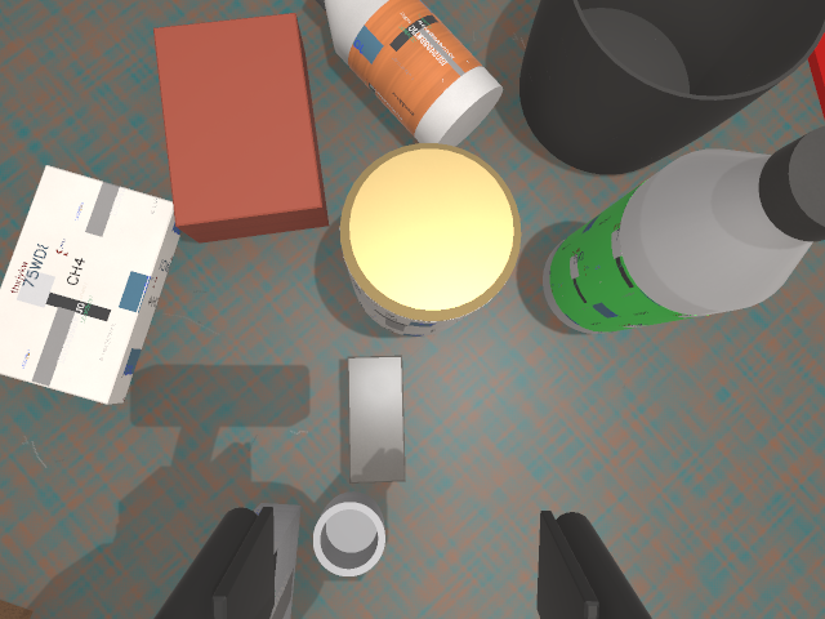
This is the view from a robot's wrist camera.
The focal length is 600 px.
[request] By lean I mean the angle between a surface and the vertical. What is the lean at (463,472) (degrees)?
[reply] 90
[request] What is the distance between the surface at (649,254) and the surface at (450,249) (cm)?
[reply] 7.4
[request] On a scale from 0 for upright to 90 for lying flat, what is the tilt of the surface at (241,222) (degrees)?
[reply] 2
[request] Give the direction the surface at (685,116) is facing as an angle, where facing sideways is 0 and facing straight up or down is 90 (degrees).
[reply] 0
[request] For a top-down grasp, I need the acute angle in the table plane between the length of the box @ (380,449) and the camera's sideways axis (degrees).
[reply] 88
